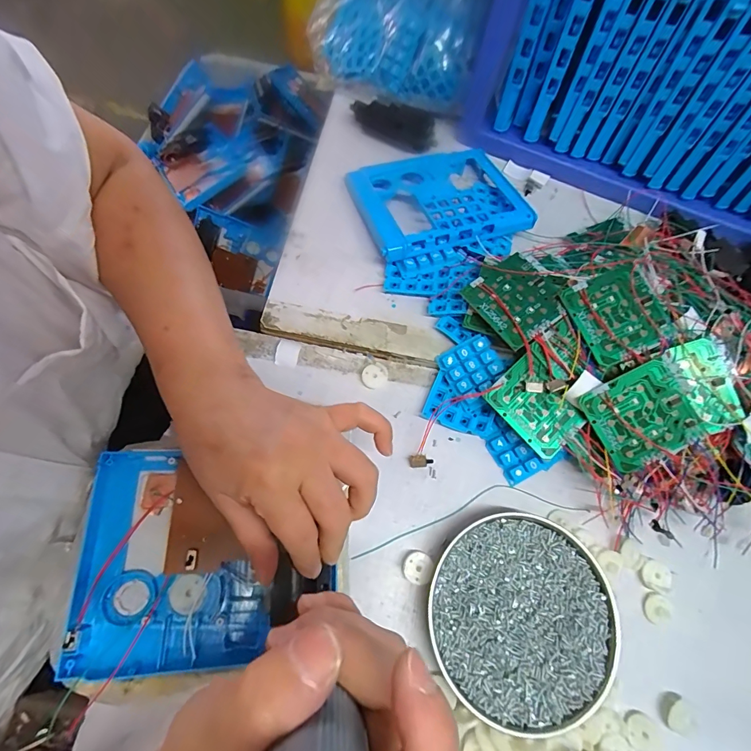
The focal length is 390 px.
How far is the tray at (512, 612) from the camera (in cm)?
29.7
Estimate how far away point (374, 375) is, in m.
0.358
